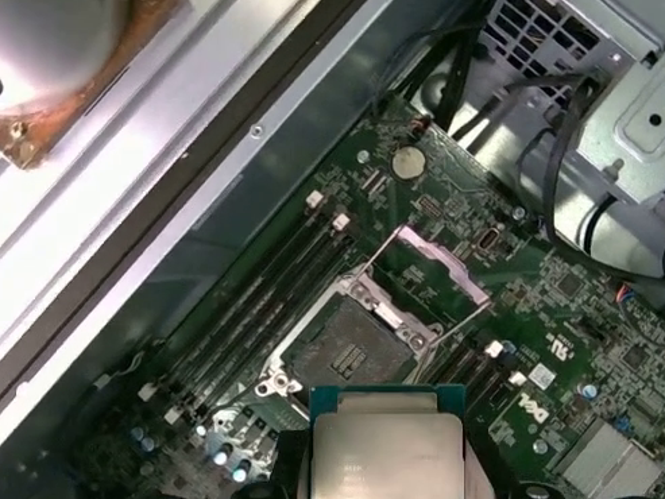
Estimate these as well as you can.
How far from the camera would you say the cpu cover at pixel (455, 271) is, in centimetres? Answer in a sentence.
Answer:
The range from the camera to the cpu cover at pixel (455, 271) is 27.1 cm.
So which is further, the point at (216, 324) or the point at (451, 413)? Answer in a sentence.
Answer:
Looking at the point at (216, 324) and the point at (451, 413), the one further back is the point at (216, 324).
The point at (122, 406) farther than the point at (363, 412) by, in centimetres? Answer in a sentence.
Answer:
Relative to the camera, the point at (122, 406) is deeper than the point at (363, 412) by 17.4 cm.
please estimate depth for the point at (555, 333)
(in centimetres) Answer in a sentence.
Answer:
The point at (555, 333) lies at roughly 31.8 cm from the camera.
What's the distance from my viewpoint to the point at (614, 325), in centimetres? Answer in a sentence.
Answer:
The range from the camera to the point at (614, 325) is 31.7 cm.
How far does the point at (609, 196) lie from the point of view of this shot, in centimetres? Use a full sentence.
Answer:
The camera's distance to the point at (609, 196) comes out to 33.3 cm.
